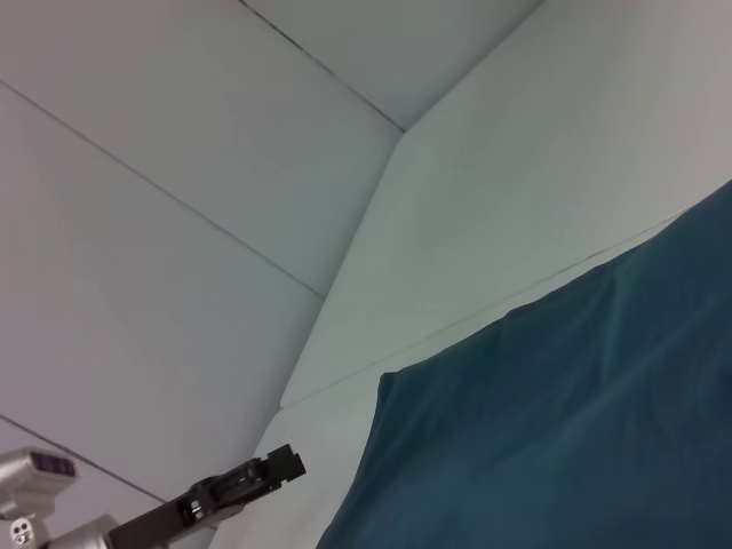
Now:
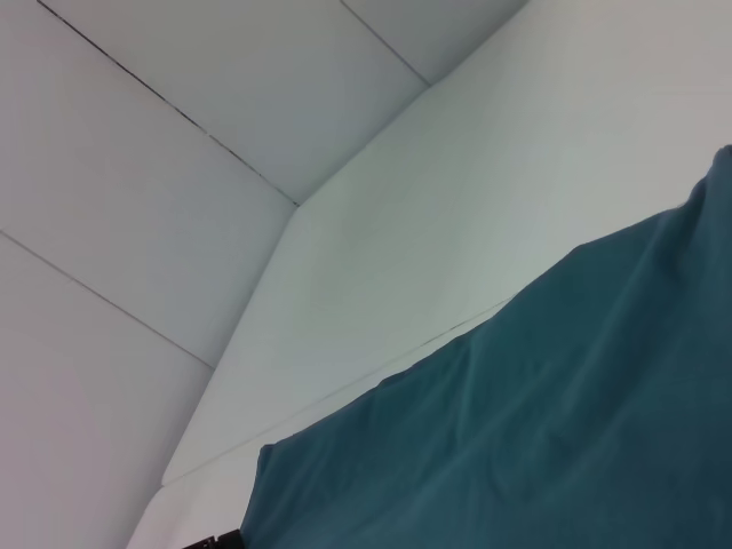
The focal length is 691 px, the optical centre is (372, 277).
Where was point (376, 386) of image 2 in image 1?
[502, 317]
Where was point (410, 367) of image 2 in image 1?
[542, 298]
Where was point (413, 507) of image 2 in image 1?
[554, 443]
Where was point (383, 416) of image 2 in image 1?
[513, 349]
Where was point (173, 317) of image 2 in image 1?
[284, 247]
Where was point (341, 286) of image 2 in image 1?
[457, 214]
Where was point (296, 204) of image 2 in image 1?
[403, 130]
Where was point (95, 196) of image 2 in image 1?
[207, 126]
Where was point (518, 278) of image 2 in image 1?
[672, 201]
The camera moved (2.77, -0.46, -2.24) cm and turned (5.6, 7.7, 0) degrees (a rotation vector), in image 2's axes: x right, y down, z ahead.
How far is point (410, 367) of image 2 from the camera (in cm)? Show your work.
In image 1: (542, 298)
Lens distortion: small
Corrected for the turn = (542, 298) rotated by (-5.6, -7.7, 0) degrees = (447, 365)
Parallax in x = 447 - 410 = 37 px
Pixels from centre = 447 - 372 = 75 px
Depth = (focal length * move right - pixels from centre * move ahead) / parallax = (691 * 2.77 - 75 * (-2.24)) / 37 = (1914.07 - (-168)) / 37 = 2082.07 / 37 = 56.3 cm
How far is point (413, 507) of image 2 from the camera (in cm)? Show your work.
In image 1: (554, 443)
Lens distortion: small
Corrected for the turn = (554, 443) rotated by (-5.6, -7.7, 0) degrees = (461, 511)
Parallax in x = 461 - 413 = 48 px
Pixels from centre = 461 - 372 = 89 px
Depth = (focal length * move right - pixels from centre * move ahead) / parallax = (691 * 2.77 - 89 * (-2.24)) / 48 = (1914.07 - (-199.36)) / 48 = 2113.43 / 48 = 44.0 cm
